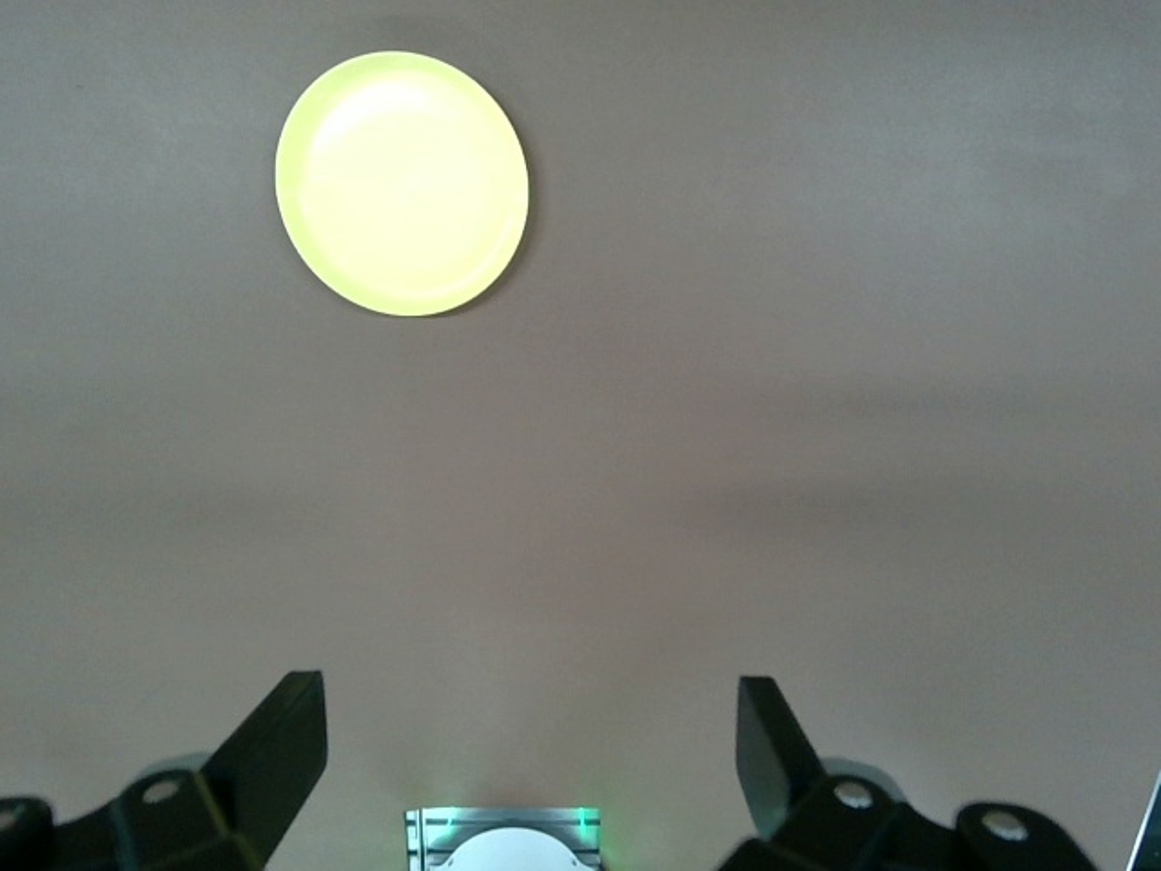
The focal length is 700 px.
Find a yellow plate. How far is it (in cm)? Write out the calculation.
Location: (401, 171)
Edges: (402, 53), (402, 314)
Apparent span = 314 - 53 = 261 px
Actual span ~ 18.4 cm
Depth = focal length * actual span / apparent span = 700 * 18.4 / 261 = 49.3 cm
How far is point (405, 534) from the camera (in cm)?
61.3
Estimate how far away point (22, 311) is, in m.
0.547
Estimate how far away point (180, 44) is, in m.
0.497
